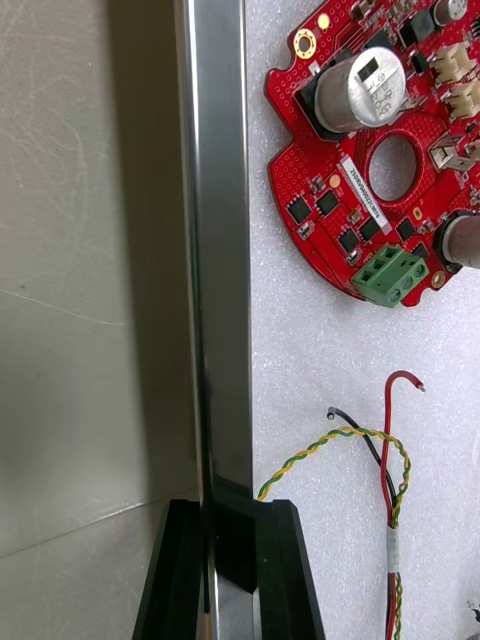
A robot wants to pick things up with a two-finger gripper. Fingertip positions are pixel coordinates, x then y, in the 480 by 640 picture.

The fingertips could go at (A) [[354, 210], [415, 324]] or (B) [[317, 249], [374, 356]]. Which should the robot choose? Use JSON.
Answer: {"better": "A", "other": "slips"}

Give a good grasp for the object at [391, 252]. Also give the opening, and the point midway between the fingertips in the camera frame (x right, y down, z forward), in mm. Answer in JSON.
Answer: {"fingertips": [[359, 234], [406, 313]], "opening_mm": 36, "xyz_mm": [50, -14, 130]}

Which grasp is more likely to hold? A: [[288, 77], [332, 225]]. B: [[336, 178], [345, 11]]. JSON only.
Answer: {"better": "B", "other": "slips"}

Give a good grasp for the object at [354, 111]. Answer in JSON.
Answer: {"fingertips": [[332, 15], [367, 170]]}

